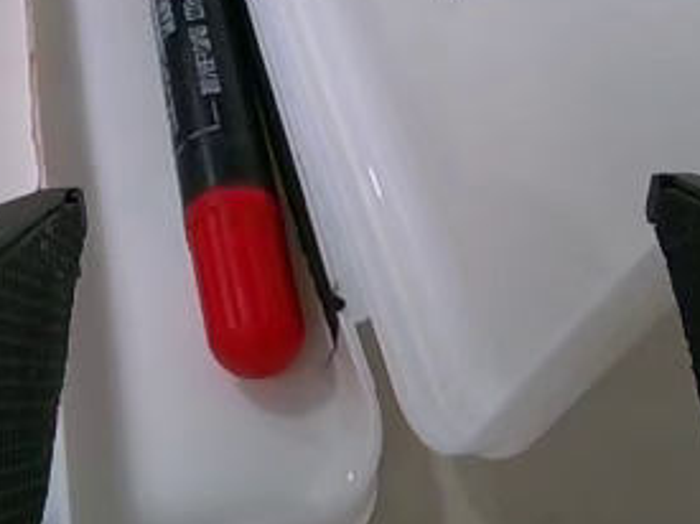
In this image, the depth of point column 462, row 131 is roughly 5.8 inches.
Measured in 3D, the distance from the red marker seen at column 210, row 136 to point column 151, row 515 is 2.6 inches.
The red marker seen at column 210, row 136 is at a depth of 7.0 inches.
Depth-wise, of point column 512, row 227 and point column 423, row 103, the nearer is point column 512, row 227.
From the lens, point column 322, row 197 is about 6.6 inches away.
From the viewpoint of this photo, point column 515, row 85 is 5.3 inches away.
